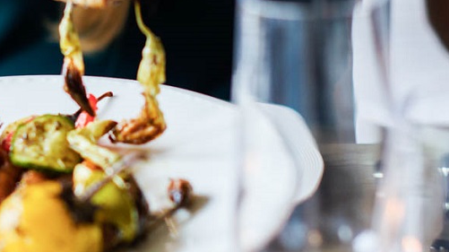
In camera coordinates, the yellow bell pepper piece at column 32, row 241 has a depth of 77.7 centimeters.
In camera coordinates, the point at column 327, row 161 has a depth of 70.0 centimeters.
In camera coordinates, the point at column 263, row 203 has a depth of 69.0 centimeters.
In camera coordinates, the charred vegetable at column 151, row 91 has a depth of 91.4 centimeters.
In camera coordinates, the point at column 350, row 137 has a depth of 69.7 centimeters.
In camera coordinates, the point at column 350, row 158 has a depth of 70.3 centimeters.
